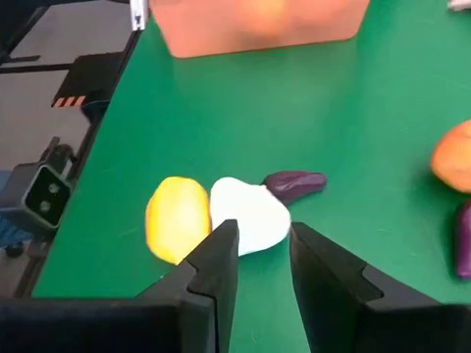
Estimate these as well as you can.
With the photo rotated by two full turns, is the garlic bulb to the right or left of the lemon?

right

Drawing a vertical line through the lemon, how many of the garlic bulb and the lemon lie strictly to its left in the picture: none or one?

none

